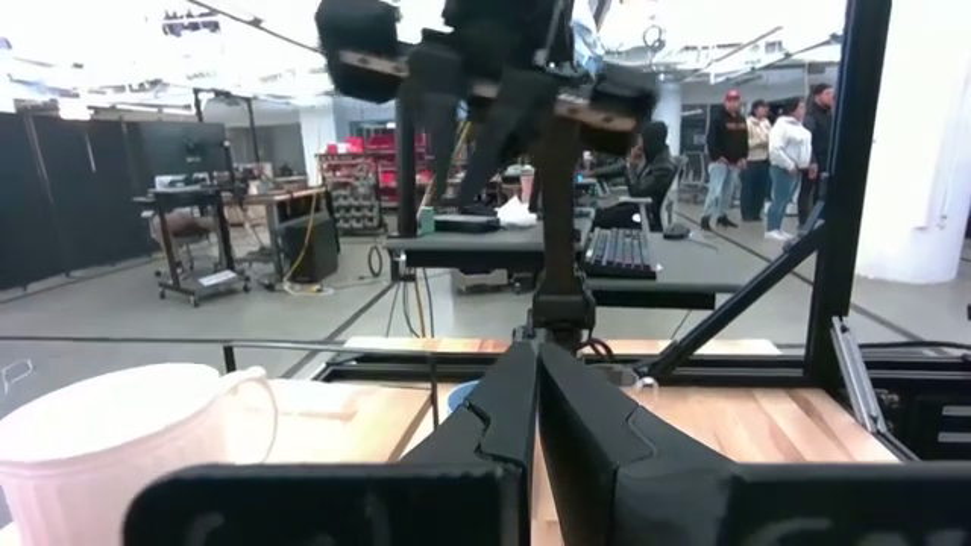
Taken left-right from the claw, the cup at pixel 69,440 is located 0.186 m to the left.
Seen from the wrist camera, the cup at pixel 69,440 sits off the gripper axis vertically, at 0.077 m down.
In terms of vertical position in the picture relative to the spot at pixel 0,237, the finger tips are further down.
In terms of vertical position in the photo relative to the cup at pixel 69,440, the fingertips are further up.
